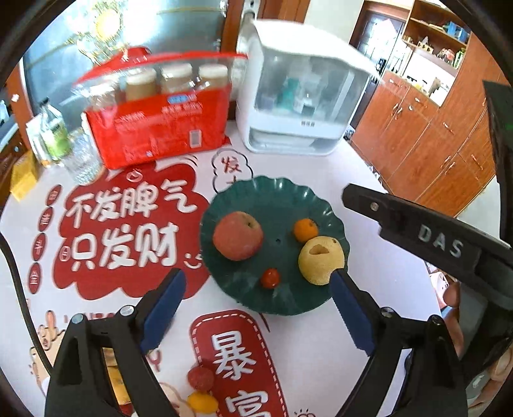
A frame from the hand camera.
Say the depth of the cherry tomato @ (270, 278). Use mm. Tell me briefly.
Along the camera's viewing axis, the cherry tomato @ (270, 278) is 255mm out.
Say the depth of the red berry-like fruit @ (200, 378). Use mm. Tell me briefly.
Along the camera's viewing axis, the red berry-like fruit @ (200, 378) is 166mm out.
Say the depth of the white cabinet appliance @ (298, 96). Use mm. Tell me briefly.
Along the camera's viewing axis, the white cabinet appliance @ (298, 96) is 339mm out.
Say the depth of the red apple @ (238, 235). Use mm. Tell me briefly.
Along the camera's viewing axis, the red apple @ (238, 235) is 248mm out.
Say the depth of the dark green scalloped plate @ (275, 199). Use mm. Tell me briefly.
Along the camera's viewing axis, the dark green scalloped plate @ (275, 199) is 354mm out.
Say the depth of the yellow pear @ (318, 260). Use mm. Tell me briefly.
Along the camera's viewing axis, the yellow pear @ (318, 260) is 249mm out.
